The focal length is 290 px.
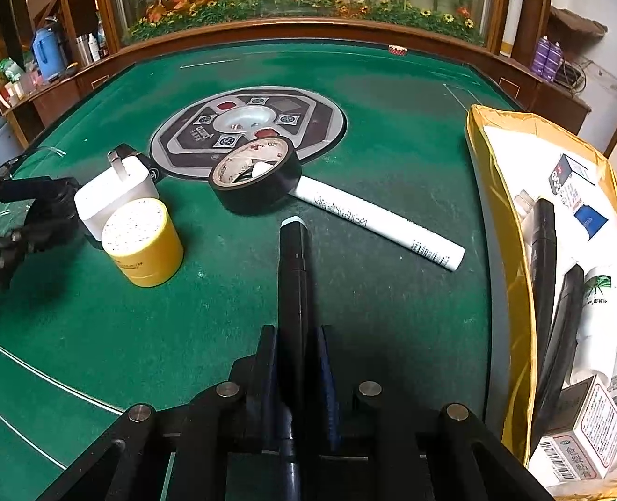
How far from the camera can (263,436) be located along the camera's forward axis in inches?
2.45

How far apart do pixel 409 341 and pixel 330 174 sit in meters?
0.12

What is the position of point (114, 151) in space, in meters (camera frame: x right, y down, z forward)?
(-0.119, -0.064, 0.142)

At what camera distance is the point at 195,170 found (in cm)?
20.3

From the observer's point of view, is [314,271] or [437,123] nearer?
[314,271]

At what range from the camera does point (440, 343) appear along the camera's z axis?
12.5cm

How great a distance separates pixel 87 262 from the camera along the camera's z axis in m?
0.15

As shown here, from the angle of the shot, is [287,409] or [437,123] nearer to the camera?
[287,409]

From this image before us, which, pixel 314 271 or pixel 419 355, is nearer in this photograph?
pixel 419 355

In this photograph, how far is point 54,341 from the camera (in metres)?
0.12

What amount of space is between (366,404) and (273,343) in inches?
1.66

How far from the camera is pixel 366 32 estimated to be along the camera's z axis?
0.91m

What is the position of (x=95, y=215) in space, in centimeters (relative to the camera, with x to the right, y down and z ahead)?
(-11.6, -2.1, 12.6)

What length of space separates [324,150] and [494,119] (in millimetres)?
160

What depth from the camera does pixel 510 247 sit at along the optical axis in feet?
0.40

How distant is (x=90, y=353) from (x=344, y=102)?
1.022 feet

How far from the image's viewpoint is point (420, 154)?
221 millimetres
